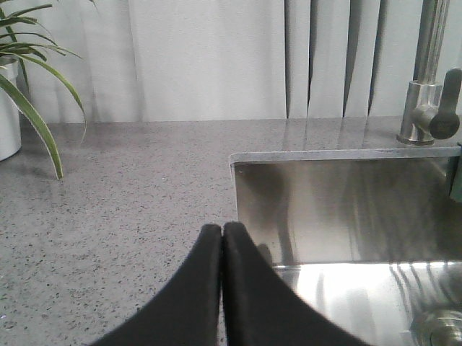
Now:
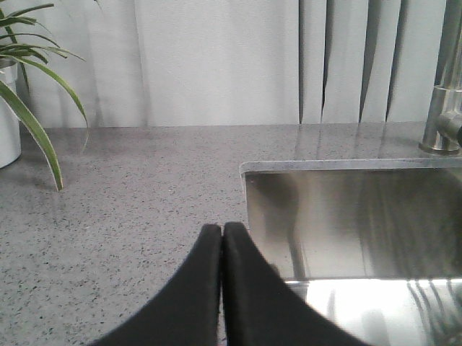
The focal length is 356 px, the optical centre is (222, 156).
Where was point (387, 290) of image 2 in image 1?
[369, 273]
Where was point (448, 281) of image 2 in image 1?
[428, 264]
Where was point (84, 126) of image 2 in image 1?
[81, 121]
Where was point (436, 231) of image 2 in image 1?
[414, 217]
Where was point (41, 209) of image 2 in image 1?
[43, 195]
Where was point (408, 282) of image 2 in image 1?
[390, 266]
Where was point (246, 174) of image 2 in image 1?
[235, 164]
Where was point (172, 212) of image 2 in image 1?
[165, 197]
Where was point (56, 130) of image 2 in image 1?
[54, 125]
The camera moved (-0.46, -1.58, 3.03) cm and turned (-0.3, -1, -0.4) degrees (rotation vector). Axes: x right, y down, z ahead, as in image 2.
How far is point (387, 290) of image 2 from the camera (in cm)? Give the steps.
Same point in image 1: (369, 273)
Lens distortion: small
Without the rotation = (369, 273) rotated by (0.3, 1, 0.4) degrees = (375, 273)
Disparity in y = 273 - 290 = -17 px
Pixels from centre = 273 - 156 = 117 px
Depth = (focal length × move down - pixels from centre × move ahead) / disparity = (356 × (-1.58) - 117 × 3.03) / (-17) = (-562.48 - 354.51) / (-17) = -916.99 / (-17) = 53.9 cm
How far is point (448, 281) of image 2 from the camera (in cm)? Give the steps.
Same point in image 1: (428, 264)
Lens distortion: small
Without the rotation = (428, 264) rotated by (0.3, 1, 0.4) degrees = (435, 265)
Disparity in y = 265 - 281 = -16 px
Pixels from centre = 265 - 156 = 109 px
Depth = (focal length × move down - pixels from centre × move ahead) / disparity = (356 × (-1.58) - 109 × 3.03) / (-16) = (-562.48 - 330.27) / (-16) = -892.75 / (-16) = 55.8 cm
